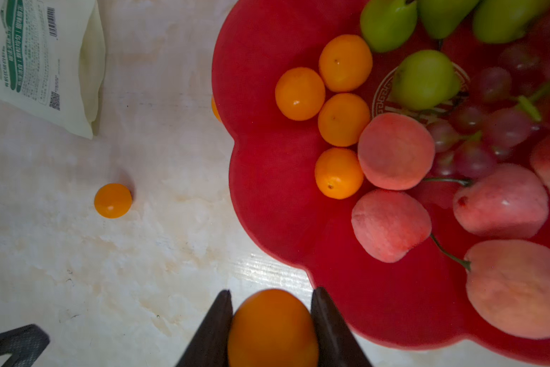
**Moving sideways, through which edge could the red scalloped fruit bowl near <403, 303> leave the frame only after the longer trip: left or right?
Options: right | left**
left

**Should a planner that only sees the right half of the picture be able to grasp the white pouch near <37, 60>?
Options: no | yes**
no

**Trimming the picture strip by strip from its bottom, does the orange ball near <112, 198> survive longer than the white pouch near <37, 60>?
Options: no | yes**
no

